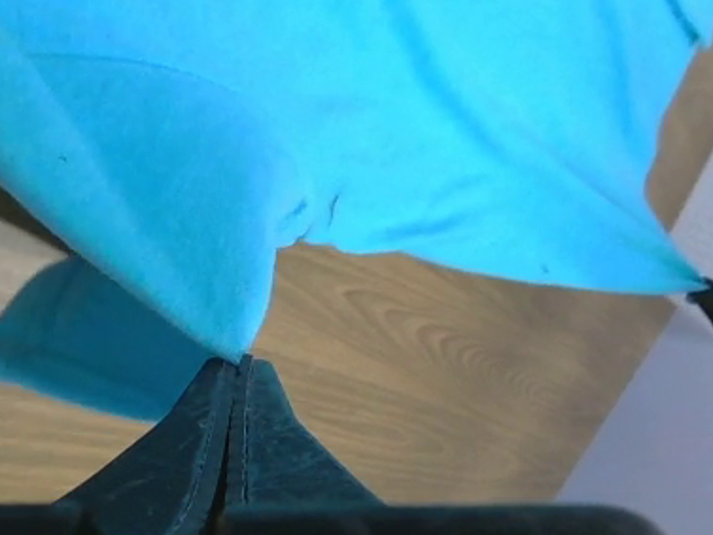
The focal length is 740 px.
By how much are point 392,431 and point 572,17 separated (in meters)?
0.28

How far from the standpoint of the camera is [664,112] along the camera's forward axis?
1.982 feet

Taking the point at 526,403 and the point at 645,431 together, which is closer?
the point at 526,403

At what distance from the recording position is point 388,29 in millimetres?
335

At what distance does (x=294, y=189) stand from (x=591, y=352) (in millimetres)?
499

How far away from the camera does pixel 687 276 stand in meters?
0.56

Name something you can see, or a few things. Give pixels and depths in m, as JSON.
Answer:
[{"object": "t-shirt", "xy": [282, 33], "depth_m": 0.295}]

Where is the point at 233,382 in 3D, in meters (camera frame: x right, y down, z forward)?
(-0.021, 0.019, 0.122)

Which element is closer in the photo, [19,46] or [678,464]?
[19,46]

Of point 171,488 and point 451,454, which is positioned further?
point 451,454

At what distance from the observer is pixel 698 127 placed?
67.1 cm

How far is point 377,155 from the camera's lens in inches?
14.13

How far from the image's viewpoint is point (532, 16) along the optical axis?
41.3 cm

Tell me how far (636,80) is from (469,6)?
8.51 inches

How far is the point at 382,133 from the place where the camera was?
1.173ft

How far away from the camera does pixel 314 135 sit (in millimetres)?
325

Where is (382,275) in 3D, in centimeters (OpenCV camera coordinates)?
(1.4, 0.4, 42.2)

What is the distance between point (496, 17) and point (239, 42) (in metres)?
0.16
